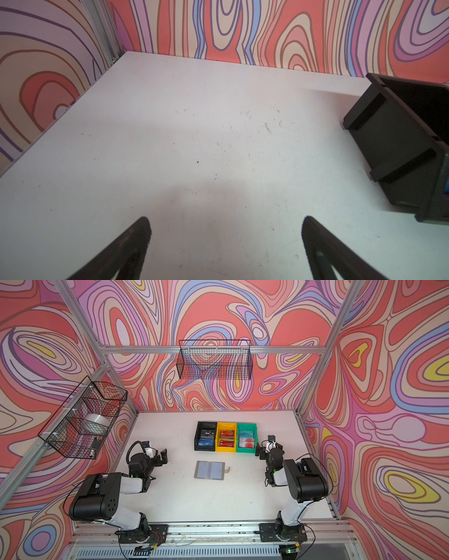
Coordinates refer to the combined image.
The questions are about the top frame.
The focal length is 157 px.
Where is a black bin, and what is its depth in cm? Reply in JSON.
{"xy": [388, 136], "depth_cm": 19.8}
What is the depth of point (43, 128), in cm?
26.3
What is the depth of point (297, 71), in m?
0.391
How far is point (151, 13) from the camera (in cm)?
35.6
